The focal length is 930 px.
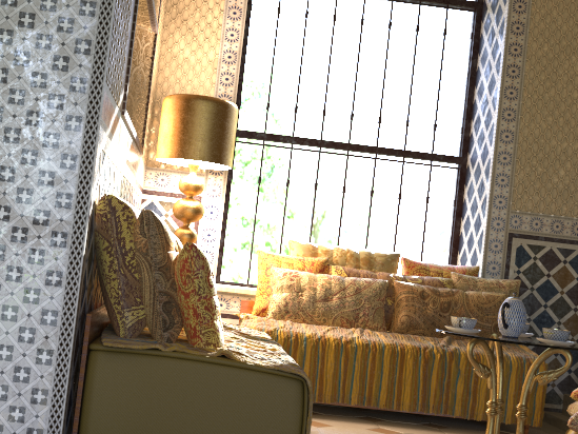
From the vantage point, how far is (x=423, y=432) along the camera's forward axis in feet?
27.0

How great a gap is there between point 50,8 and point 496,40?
6.81 m

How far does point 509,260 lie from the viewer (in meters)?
10.1

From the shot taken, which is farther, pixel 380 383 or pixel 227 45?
pixel 227 45

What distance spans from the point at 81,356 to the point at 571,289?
6274 millimetres

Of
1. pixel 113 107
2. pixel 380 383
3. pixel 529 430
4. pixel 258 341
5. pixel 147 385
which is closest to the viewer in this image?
pixel 147 385

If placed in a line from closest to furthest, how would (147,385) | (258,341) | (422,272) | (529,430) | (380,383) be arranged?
(147,385) → (258,341) → (380,383) → (529,430) → (422,272)

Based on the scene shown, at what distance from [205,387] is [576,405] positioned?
14.7 feet

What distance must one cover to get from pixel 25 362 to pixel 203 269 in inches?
44.8

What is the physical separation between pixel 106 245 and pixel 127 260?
0.48 ft

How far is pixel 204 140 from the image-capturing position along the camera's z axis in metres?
8.63

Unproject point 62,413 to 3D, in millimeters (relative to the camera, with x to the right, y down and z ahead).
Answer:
(-1130, 980, 4607)

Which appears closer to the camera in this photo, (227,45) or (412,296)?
(412,296)

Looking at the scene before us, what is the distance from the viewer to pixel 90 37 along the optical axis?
186 inches

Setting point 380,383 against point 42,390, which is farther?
point 380,383

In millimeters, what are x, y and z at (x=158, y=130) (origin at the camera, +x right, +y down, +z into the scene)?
(-1371, -910, 9729)

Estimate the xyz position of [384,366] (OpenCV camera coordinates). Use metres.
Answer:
(0.87, 1.35, 8.51)

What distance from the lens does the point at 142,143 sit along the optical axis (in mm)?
8594

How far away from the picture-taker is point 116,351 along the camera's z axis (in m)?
5.05

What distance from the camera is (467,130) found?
11061 millimetres

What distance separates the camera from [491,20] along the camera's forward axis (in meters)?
10.8

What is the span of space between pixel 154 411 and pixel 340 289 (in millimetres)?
4248

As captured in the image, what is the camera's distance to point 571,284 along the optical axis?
1011cm
